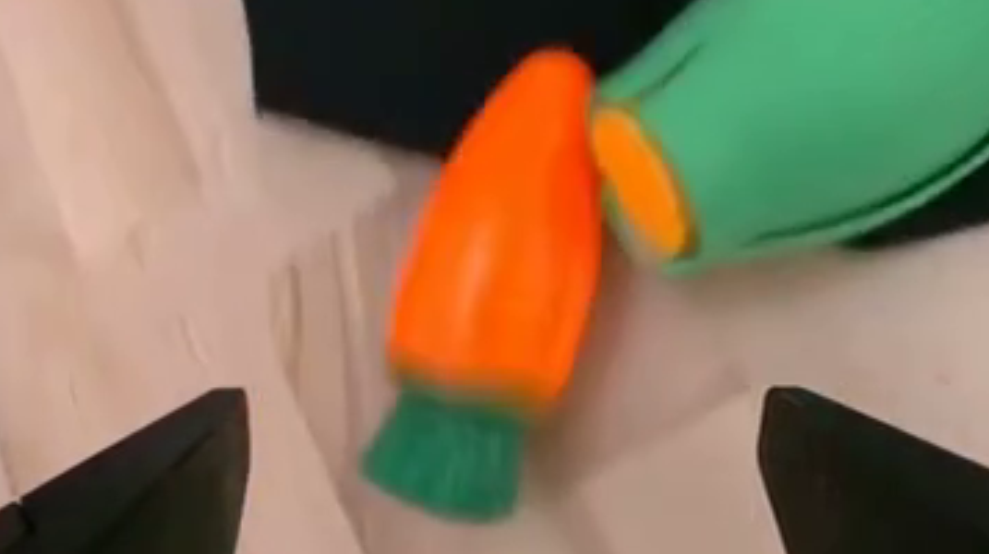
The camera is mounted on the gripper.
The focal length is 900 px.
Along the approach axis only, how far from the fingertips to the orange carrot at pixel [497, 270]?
Around 5.7 cm

